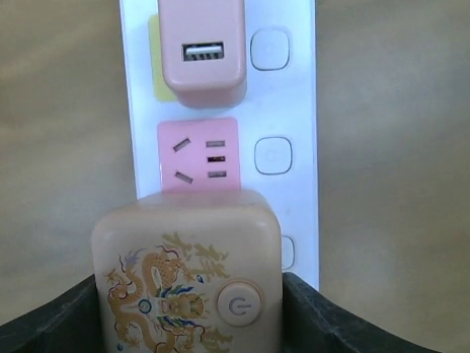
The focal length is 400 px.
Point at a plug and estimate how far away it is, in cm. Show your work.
Pixel: (202, 18)
Edges: (161, 48), (246, 45)
Span in pixels = √((246 - 161)² + (48 - 45)²) = 85 px
True span ≈ 2.5 cm
Depth = focal length × true span / span in pixels = 400 × 2.5 / 85 = 11.8 cm
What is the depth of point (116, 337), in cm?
11.7
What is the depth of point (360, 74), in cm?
18.4
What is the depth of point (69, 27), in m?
0.19
